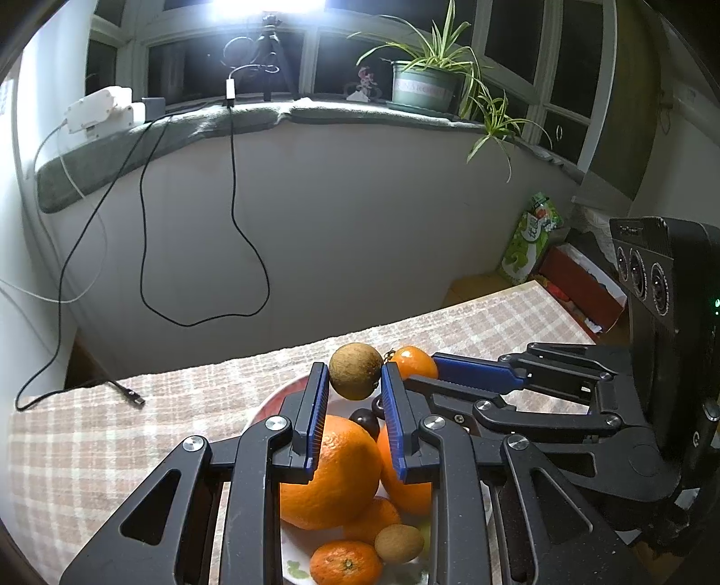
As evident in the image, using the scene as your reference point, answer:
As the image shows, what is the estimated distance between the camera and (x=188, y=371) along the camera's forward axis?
8.68 inches

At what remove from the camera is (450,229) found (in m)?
0.633

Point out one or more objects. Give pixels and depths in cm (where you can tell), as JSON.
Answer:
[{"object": "potted plant", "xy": [428, 86], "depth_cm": 41.4}, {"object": "grey ledge wall", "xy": [338, 225], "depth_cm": 50.0}, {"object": "brown kiwi", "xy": [356, 370], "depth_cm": 11.4}, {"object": "green bag", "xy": [531, 236], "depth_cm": 70.7}, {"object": "small mandarin", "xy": [345, 565]}, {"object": "dark plum", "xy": [366, 421]}]

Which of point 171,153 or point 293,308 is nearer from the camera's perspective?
point 171,153

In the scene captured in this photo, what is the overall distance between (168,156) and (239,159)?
0.108 metres

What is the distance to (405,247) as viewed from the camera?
609 millimetres

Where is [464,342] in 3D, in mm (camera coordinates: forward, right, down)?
(287, 121, 48)

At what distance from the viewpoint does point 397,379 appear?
0.349ft

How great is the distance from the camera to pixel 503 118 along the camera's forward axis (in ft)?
1.098

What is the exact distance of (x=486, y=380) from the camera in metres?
0.137

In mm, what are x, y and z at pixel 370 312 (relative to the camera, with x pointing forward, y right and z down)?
(712, 41, 34)

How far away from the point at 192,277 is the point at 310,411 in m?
0.445

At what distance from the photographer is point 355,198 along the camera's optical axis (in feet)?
1.559

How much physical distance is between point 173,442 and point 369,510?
16.0 cm

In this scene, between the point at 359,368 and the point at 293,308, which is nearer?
the point at 359,368

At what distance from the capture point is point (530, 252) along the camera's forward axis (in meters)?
0.722

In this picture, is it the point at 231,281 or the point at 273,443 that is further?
the point at 231,281

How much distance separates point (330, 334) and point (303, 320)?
102 mm
